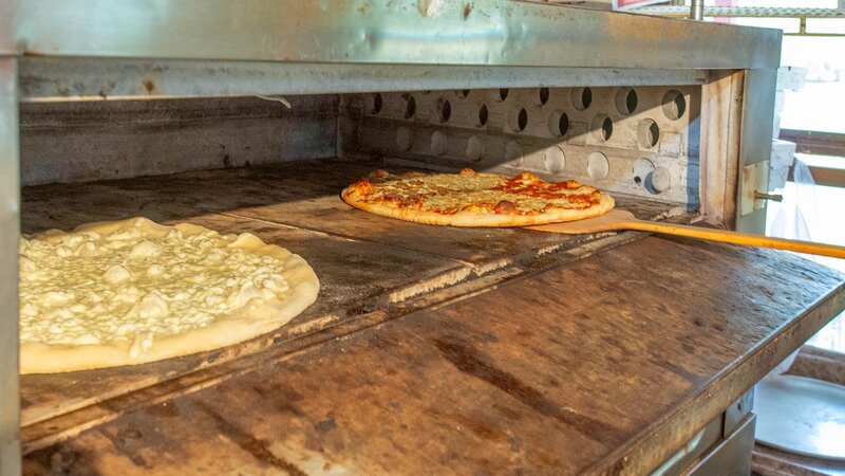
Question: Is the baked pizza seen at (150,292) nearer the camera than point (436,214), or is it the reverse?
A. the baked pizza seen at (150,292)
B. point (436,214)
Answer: A. the baked pizza seen at (150,292)

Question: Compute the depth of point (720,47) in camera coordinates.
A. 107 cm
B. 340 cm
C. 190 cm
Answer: C. 190 cm

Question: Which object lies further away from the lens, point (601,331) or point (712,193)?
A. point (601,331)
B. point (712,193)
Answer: B. point (712,193)

